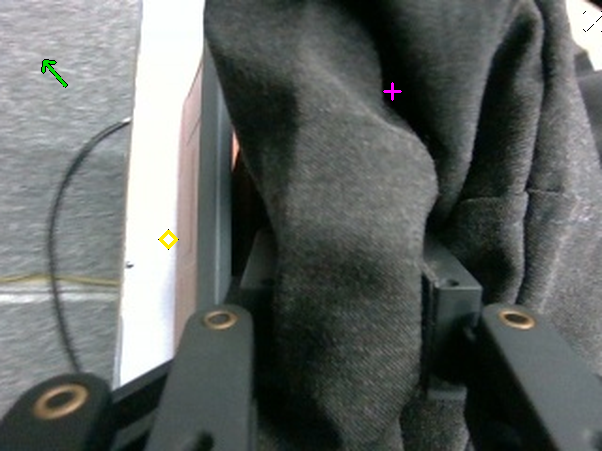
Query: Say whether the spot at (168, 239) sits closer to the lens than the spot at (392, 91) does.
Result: No
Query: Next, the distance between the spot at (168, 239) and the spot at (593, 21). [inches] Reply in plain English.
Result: Best guess: 23.2 inches.
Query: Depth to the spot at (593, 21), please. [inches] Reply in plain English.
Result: Roughly 19.6 inches.
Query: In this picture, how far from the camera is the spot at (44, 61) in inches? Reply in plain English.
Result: Around 29.9 inches.
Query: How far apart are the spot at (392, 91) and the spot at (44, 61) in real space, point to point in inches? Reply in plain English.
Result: Estimated: 34.9 inches.
